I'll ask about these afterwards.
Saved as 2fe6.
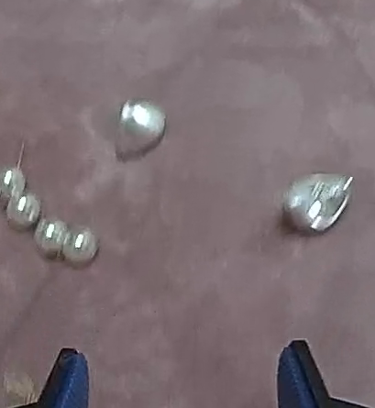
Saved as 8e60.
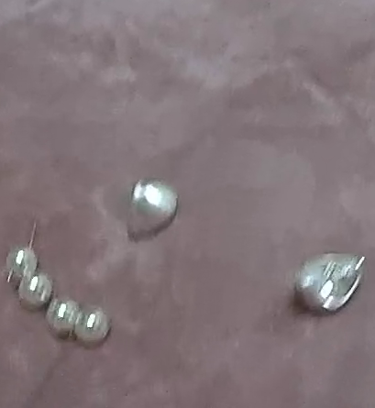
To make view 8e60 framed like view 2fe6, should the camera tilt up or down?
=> down
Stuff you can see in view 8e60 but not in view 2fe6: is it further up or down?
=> up
